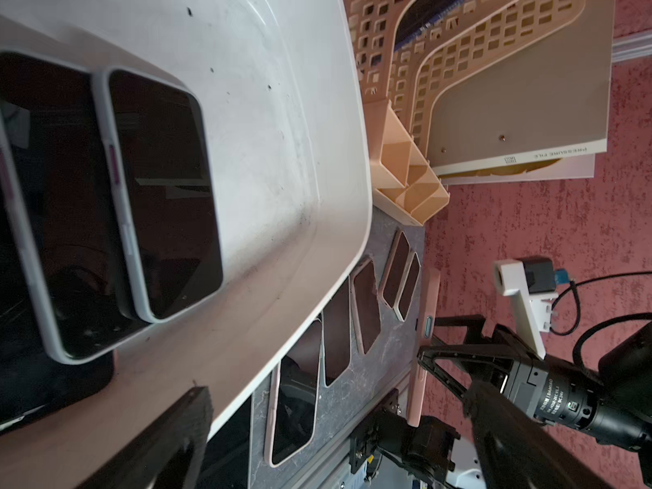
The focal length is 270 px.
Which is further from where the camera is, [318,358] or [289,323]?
[318,358]

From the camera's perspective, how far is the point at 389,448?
0.490 m

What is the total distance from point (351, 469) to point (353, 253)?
398 mm

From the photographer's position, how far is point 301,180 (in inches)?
12.88

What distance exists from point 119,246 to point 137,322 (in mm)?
48

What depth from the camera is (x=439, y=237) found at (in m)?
0.781

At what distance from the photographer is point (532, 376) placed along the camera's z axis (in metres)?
0.228

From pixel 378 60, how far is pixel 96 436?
38.4 cm

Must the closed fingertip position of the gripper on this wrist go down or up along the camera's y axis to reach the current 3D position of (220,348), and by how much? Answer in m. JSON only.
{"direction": "down", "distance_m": 0.025}

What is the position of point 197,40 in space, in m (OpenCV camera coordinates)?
(-0.101, -0.150, 0.220)

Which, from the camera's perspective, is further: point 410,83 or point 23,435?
point 410,83

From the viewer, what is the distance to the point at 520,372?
8.87 inches

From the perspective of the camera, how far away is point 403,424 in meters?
0.510

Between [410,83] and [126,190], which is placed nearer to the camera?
[126,190]

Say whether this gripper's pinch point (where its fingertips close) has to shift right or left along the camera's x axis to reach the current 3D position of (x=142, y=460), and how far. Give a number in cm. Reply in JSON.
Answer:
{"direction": "left", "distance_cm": 4.9}

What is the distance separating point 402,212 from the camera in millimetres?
491

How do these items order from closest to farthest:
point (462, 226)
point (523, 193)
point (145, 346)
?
point (145, 346), point (523, 193), point (462, 226)

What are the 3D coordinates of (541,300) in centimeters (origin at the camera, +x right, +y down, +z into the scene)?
(21.6, 5.2, 26.2)

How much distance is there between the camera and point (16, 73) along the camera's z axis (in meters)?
0.136

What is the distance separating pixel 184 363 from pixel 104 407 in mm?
46

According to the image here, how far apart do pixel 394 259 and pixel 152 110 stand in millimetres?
470

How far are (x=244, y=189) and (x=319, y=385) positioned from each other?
26.9 cm

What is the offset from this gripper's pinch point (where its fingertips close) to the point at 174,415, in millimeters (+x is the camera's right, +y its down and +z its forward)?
(-49, -4, -14)

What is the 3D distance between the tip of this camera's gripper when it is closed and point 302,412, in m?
0.290

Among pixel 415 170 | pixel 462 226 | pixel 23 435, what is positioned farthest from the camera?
pixel 462 226

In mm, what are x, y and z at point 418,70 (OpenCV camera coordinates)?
(124, -217, 357)

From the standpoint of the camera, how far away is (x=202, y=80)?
0.225 metres
